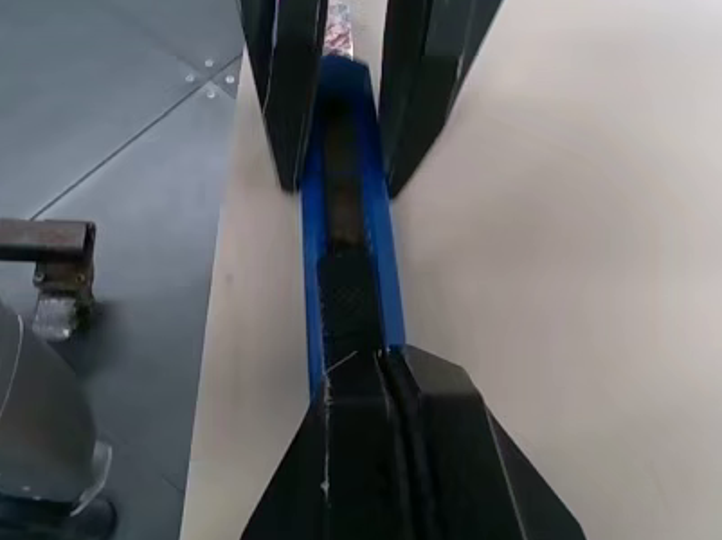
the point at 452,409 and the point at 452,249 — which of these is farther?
the point at 452,249

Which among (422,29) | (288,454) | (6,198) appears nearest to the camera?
(288,454)

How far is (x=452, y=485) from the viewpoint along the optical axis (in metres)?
0.06

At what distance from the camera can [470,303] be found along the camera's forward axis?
121 mm

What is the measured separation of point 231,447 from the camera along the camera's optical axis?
0.10 meters

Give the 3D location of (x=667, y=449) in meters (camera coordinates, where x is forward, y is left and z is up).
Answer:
(0.115, -0.050, -0.029)

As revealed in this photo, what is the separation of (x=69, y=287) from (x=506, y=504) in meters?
0.79

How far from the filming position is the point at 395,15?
0.11 metres

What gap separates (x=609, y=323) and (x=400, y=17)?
0.06 m

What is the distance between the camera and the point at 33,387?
37.4cm

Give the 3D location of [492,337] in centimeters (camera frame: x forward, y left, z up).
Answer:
(11.8, -2.2, -1.1)

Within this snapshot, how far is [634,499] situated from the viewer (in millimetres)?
109

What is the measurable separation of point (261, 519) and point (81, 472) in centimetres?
45.7

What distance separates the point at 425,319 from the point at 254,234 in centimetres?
3.3

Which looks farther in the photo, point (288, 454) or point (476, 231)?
point (476, 231)

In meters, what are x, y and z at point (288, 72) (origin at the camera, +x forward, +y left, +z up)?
(0.110, 0.011, 0.030)

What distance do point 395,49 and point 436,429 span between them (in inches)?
2.71

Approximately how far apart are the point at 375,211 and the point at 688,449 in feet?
0.21

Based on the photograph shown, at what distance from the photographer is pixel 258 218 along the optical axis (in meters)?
0.12

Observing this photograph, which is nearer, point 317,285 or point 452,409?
point 452,409

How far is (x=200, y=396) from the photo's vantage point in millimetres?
108

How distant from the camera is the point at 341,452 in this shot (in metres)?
0.07

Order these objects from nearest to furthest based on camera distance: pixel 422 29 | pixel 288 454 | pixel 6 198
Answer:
1. pixel 288 454
2. pixel 422 29
3. pixel 6 198
